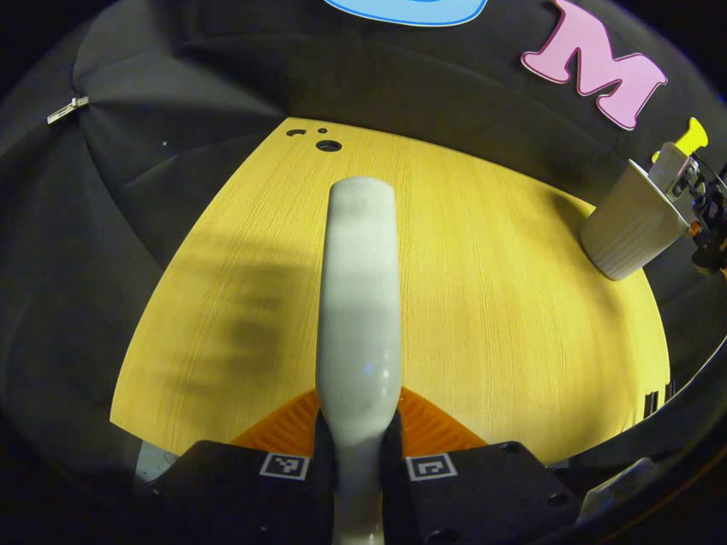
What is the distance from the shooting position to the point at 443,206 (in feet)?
1.63

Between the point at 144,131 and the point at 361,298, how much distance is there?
683 millimetres

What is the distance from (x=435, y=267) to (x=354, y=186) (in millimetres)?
286

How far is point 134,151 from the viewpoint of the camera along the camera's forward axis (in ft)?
1.33

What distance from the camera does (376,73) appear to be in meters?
0.46

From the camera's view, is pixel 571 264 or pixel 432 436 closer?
pixel 432 436

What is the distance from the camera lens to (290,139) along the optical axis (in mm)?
566

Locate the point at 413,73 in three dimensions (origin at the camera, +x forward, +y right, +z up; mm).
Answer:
(442, 115, 494)

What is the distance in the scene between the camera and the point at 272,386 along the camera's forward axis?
0.844 feet

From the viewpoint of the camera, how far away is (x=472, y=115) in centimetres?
52.7

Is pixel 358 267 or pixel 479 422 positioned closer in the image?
pixel 358 267

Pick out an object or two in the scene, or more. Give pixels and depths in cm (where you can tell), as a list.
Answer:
- yellow table [492, 318]: 36.3 cm
- bin [628, 225]
- small broom [359, 293]: 12.1 cm

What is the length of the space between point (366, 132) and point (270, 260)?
20.52 inches

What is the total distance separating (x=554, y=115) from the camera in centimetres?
43.5

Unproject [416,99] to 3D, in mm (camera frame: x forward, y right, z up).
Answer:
(519, 131, 462)

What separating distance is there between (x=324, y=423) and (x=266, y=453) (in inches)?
1.44

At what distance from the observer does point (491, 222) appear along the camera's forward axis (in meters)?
0.50
